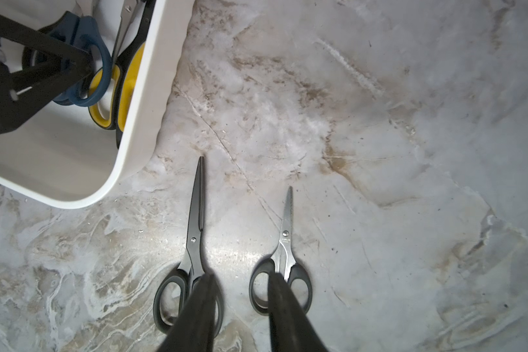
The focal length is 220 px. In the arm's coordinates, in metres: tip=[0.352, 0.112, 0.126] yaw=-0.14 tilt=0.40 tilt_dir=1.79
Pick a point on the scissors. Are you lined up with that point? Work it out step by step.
Scissors: pixel (280, 262)
Spot straight below the gripper: (261, 207)
Gap right in the picture ≈ 0.018 m
Gap up in the picture ≈ -0.049 m
Picture right, in the arm's axes = (cos(yaw), sin(yaw)) = (cos(-0.14), sin(-0.14)) = (0.990, -0.140)
Picture up, in the arm's axes = (-sin(yaw), cos(yaw)) = (0.140, 0.990)
Move = gap right · picture right + gap up · picture up = 0.018 · (0.990, -0.140) + (-0.049) · (0.140, 0.990) = (0.011, -0.051) m
New position = tip + move = (0.352, 0.112) + (0.011, -0.051) = (0.363, 0.061) m
Distance to move = √(0.011² + (-0.051)²) = 0.052 m
Lined up (within 0.02 m)? 0.052 ≥ 0.02, so no
